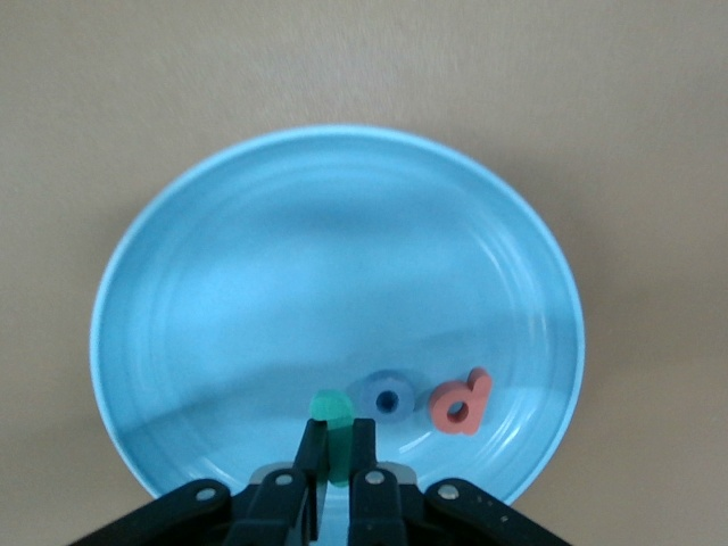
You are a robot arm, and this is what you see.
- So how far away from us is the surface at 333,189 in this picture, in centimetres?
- Close to 17.6 cm.
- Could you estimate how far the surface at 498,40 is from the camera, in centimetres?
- Estimated at 17.0 cm.
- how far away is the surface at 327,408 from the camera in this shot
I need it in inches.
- Looks like 6.1 in.
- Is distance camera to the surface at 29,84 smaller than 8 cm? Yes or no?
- no
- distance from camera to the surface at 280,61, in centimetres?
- About 16.8 cm.
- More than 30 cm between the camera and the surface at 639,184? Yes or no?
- no
